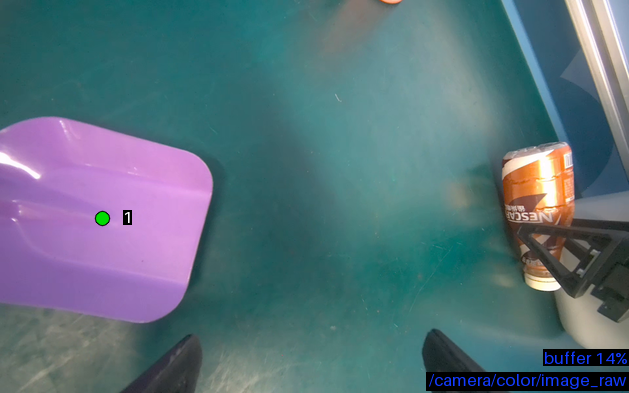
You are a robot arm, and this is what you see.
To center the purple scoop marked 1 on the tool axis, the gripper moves 9.6 centimetres left and 4.0 centimetres up.
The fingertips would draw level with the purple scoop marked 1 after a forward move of 3.0 centimetres.
